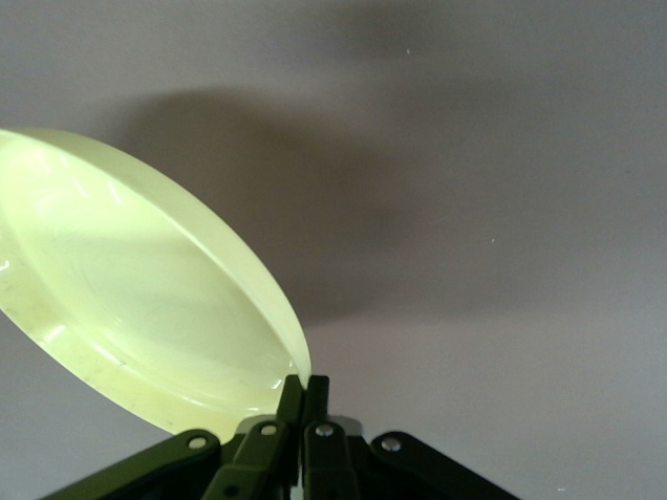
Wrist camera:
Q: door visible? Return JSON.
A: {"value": false}
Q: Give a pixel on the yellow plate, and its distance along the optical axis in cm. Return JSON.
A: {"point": [133, 302], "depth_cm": 18}
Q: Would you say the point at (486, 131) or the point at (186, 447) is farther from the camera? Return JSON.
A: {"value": "point at (486, 131)"}
